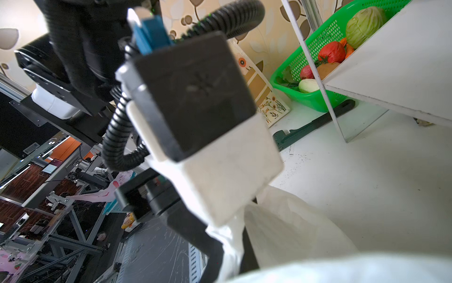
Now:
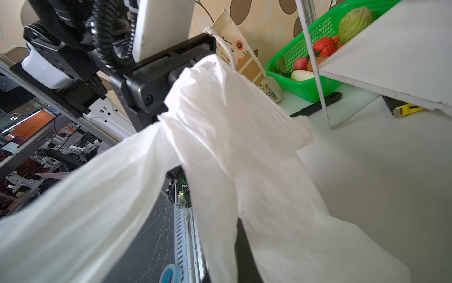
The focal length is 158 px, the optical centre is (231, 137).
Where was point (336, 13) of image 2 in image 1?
[343, 15]
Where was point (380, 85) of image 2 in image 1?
[392, 102]
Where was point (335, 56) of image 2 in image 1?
[343, 67]
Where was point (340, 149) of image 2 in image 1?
[358, 165]
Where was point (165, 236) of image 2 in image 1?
[180, 259]
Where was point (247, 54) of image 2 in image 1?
[250, 70]
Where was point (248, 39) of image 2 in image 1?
[251, 53]
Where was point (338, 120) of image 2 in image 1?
[353, 131]
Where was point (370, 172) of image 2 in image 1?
[395, 193]
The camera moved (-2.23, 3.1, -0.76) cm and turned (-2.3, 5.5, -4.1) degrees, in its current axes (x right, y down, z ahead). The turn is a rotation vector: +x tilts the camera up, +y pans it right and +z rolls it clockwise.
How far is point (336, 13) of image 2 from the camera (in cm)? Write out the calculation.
Same point in image 1: (343, 15)
Lens distortion: small, but non-square pixels can throw off triangulation
Depth ≈ 56.3 cm
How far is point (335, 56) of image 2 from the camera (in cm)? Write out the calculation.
Same point in image 1: (343, 67)
Lens distortion: small, but non-square pixels can throw off triangulation
Depth ≈ 29.2 cm
